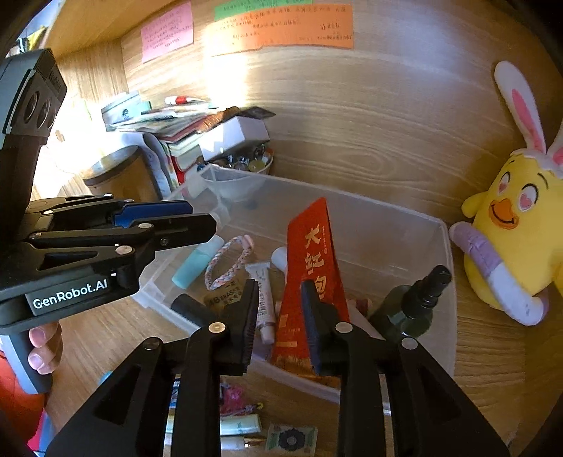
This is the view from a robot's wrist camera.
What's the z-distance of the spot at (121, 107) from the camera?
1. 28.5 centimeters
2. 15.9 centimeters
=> 1
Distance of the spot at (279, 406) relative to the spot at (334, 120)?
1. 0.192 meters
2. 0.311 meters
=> 2
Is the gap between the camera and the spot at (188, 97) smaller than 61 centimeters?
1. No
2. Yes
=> 2
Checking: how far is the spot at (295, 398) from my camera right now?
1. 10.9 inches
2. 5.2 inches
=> 2
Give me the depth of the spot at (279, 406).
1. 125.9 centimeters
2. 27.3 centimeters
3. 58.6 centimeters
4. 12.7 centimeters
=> 4
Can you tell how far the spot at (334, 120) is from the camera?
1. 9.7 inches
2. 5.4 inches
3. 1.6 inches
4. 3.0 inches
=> 1
